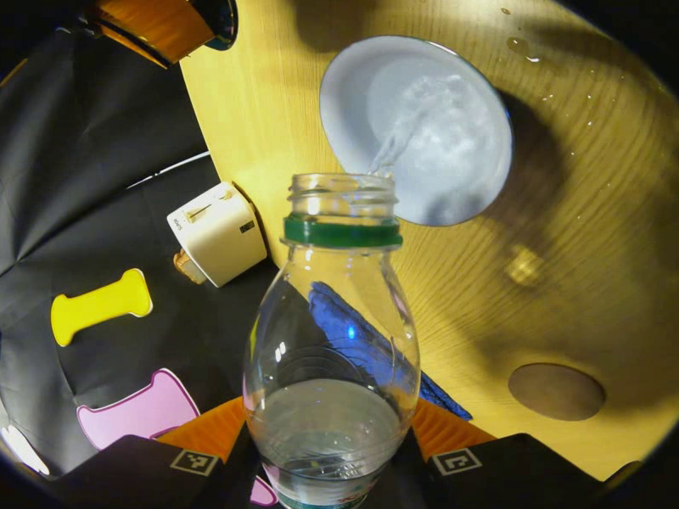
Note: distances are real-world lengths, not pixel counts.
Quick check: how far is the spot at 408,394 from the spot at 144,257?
72.3 cm
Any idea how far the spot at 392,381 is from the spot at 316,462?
4.4 cm
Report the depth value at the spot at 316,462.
6.7 cm
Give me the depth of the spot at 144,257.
57.7 cm
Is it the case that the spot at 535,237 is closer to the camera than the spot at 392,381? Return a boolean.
false
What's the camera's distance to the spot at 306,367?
7.3 cm
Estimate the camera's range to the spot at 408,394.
8.0 cm
